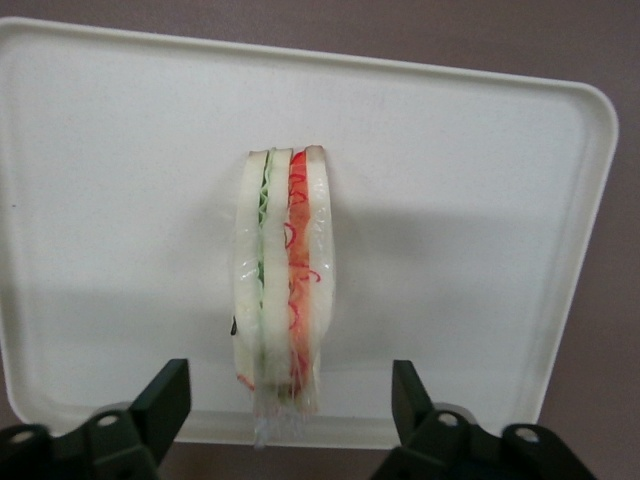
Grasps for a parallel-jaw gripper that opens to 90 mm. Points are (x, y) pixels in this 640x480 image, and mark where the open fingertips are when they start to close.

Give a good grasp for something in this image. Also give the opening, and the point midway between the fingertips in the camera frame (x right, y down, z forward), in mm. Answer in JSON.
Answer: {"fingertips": [[211, 293], [354, 290]], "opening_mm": 71, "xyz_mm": [-20, 23, 194]}

